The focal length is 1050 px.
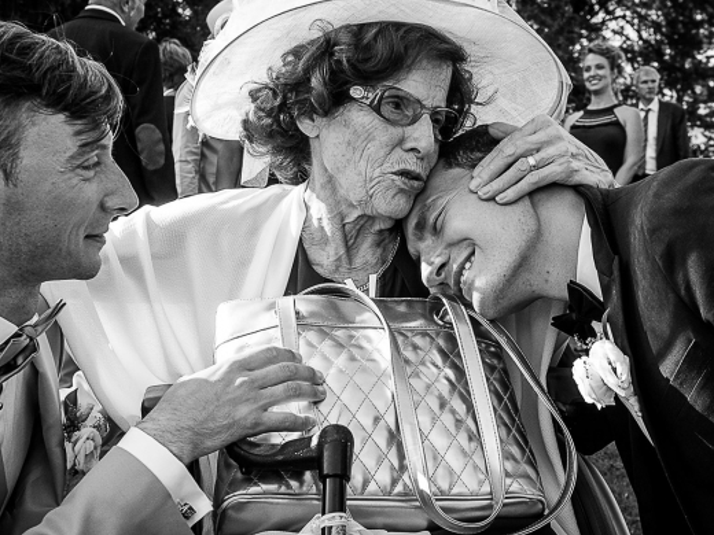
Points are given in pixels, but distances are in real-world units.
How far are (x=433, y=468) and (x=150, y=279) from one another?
3.34ft

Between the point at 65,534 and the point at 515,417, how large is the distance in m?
1.01

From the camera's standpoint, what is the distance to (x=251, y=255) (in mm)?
2846

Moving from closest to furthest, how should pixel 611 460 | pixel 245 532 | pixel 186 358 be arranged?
pixel 245 532 < pixel 186 358 < pixel 611 460

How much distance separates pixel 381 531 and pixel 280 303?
0.54m

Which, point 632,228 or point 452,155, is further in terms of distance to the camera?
point 452,155

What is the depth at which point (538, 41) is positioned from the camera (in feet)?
9.50

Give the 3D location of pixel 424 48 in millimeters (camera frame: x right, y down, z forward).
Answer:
(181, -585, 2812)

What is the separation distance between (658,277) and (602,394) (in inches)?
12.1

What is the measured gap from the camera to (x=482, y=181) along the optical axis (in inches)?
95.2

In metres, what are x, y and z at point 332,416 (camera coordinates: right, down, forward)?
(-0.05, 0.30, 2.14)

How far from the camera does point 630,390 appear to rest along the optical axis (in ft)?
7.30

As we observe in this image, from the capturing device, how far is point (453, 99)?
2.90m

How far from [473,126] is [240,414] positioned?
1.25m

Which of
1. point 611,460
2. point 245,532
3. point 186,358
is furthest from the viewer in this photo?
point 611,460

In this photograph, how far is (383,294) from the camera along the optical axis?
9.46 feet

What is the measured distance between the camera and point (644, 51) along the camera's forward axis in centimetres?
1908

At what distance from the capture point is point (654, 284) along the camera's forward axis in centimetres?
214

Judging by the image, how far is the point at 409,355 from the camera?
2.29 metres

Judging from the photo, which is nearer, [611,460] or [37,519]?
[37,519]

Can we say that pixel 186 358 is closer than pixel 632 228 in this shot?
No

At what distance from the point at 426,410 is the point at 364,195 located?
737mm

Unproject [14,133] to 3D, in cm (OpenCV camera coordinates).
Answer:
(-67, -26, 202)
